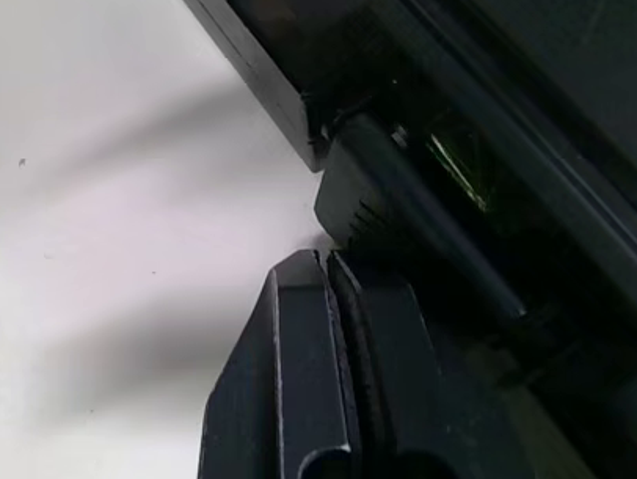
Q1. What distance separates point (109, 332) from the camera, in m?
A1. 0.111 m

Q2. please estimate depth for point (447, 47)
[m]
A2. 0.074 m

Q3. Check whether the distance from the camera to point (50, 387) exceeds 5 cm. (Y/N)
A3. Y

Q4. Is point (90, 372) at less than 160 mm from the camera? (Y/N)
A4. Y

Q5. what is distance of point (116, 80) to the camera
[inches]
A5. 5.0 in

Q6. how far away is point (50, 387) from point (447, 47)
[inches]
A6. 3.4 in

